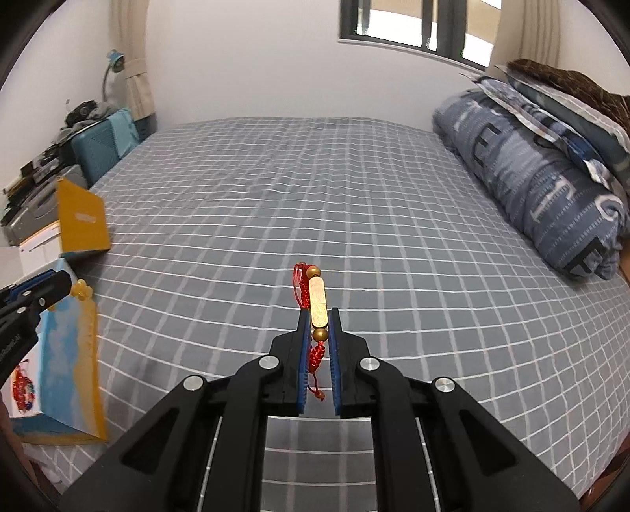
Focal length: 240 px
> Along the viewing direction, how far away is the surface at <233, 331> in cm? Answer in JSON.
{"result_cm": 28.0}
> What's the camera depth reading for the surface at <329, 298> in cm? Answer in JSON.
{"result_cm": 32.8}
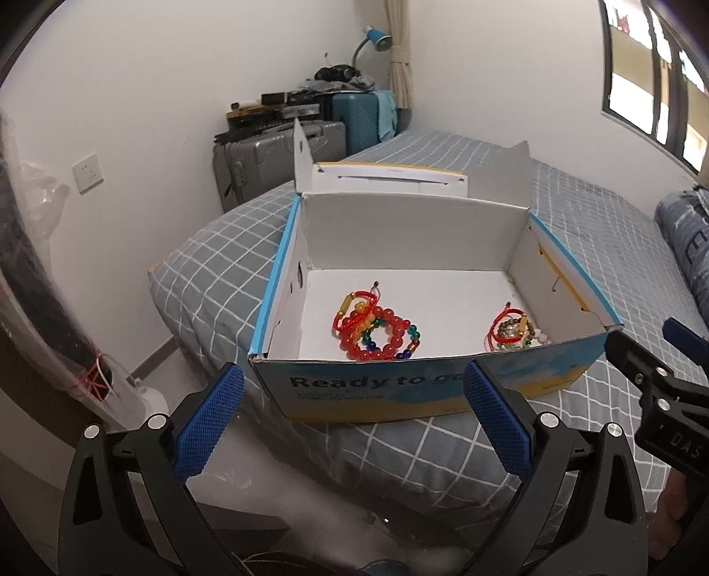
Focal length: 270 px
> Along the viewing direction, how far away is the surface at <414, 453> in cm? Answer in JSON.
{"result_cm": 22.3}
> What's the camera depth reading for the surface at <135, 159> in cm? Answer in JSON.
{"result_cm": 53.7}
